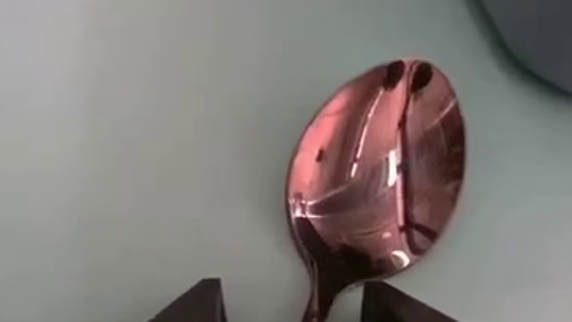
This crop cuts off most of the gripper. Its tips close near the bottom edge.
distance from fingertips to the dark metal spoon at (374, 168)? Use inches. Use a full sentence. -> The gap between the jaw tips and the dark metal spoon at (374, 168) is about 1.3in.
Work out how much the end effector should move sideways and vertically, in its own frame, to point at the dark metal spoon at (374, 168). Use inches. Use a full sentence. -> In the gripper's frame, pointing the fingers straight at the dark metal spoon at (374, 168) calls for a shift of 0.6in right and 1.0in up.
